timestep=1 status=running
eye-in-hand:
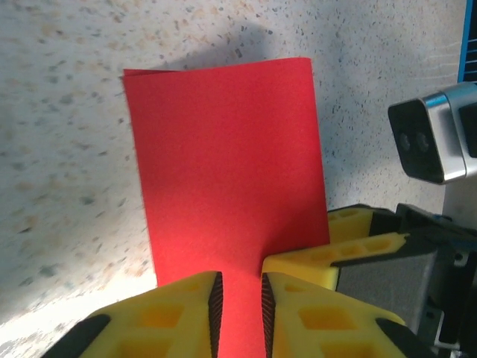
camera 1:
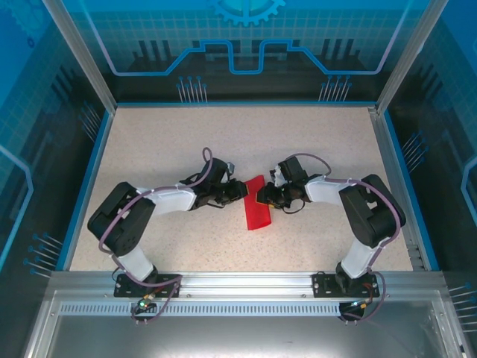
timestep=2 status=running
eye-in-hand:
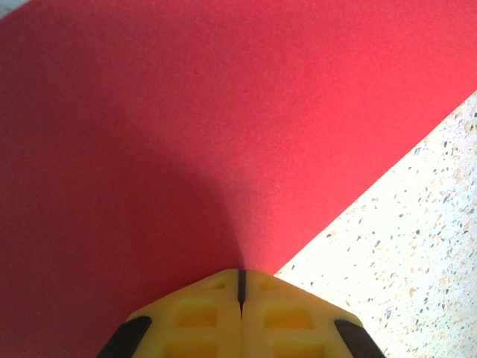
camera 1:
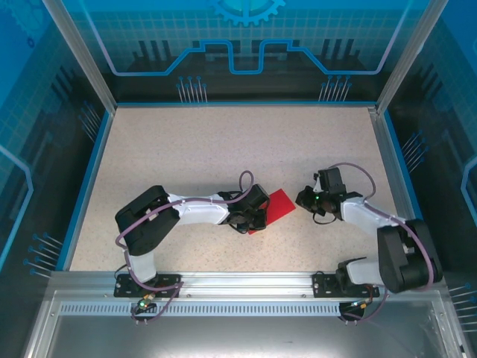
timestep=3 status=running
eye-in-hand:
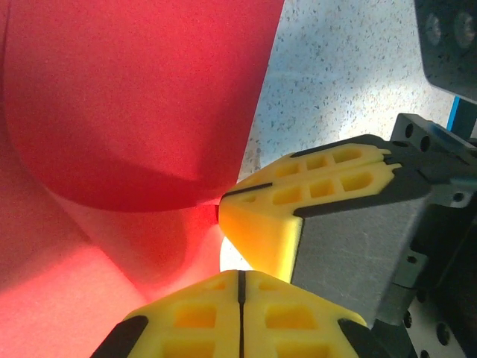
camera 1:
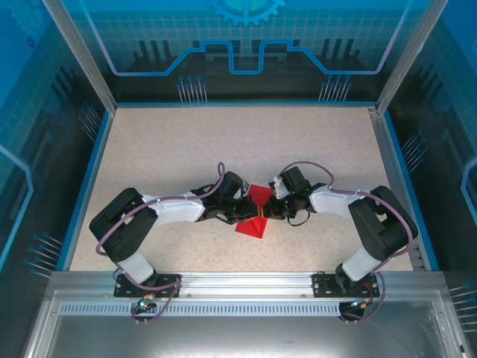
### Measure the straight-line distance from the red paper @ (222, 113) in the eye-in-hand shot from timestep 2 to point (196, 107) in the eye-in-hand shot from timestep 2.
0.008m

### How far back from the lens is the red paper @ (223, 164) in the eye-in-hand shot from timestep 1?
0.127m

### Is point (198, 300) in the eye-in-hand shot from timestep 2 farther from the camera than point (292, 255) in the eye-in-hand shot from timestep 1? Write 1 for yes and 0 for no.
0

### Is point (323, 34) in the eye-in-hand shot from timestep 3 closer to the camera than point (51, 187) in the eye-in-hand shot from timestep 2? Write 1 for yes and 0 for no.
0

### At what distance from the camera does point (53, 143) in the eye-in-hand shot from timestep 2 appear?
0.062m

